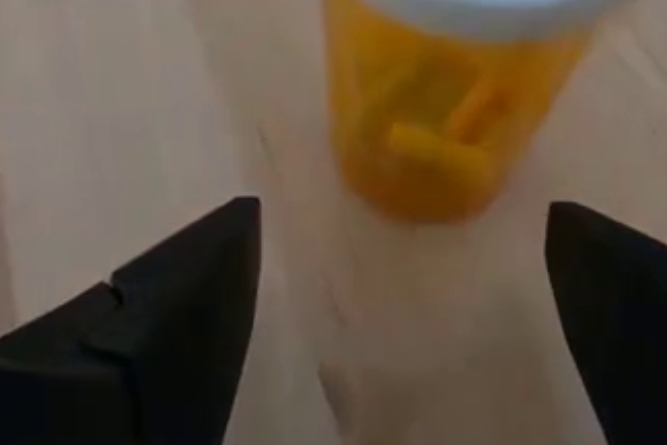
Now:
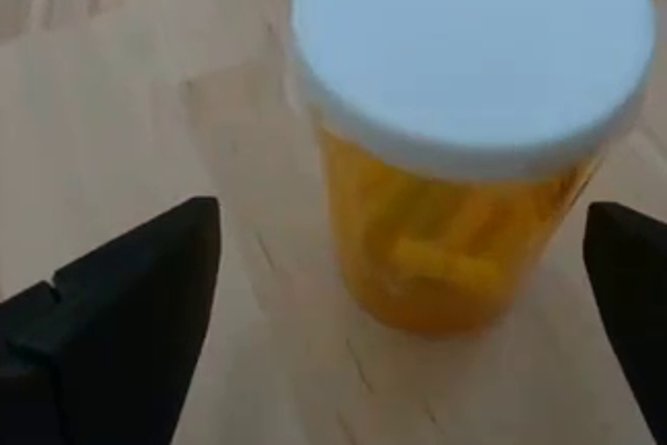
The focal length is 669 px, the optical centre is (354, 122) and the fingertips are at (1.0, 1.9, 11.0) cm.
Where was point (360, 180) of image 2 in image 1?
[360, 53]
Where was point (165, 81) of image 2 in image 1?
out of view
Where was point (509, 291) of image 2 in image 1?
[498, 177]
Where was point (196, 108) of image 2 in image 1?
out of view
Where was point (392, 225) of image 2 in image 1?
[388, 112]
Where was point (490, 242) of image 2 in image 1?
[483, 129]
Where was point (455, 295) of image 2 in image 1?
[446, 176]
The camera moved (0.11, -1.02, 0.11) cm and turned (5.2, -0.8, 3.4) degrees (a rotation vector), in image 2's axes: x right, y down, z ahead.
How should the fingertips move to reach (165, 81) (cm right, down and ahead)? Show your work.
Match in image 1: out of view, so can't triangulate
Estimated depth ≈ 16.8 cm
Right of the camera = (x - centre x) · depth / focal length = (165 - 354) · 16.8 / 669 = -4.7 cm
Down from the camera = (y - centre y) · depth / focal length = (81 - 122) · 16.8 / 669 = -1.0 cm
Offset = (right, down, depth) - fingertips = (-4.7, -1.0, 16.8) - (1.0, 1.9, 11.0) = (-5.7, -2.9, 5.8) cm
Between the fingers? no
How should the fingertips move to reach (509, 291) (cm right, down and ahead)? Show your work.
Match in image 1: (498, 177)
Lens distortion: small
With the camera's turn undone = (498, 177) rotated by (-5.2, 0.8, -3.4) degrees = (514, 230)
Parallax in y = 230 - 291 = -61 px
Pixels from centre = 230 - 122 = 108 px
Depth = (focal length · move down - pixels from centre · move ahead) / parallax = (669 · (-1.02) - 108 · 0.11) / (-61) = (-682.38 - 11.88) / (-61) = -694.26 / (-61) = 11.4 cm
Right of the camera = (x - centre x) · depth / focal length = (509 - 354) · 11.4 / 669 = 2.6 cm
Down from the camera = (y - centre y) · depth / focal length = (291 - 122) · 11.4 / 669 = 2.9 cm
Offset = (right, down, depth) - fingertips = (2.6, 2.9, 11.4) - (1.0, 1.9, 11.0) = (1.6, 1.0, 0.4) cm
Between the fingers? maybe
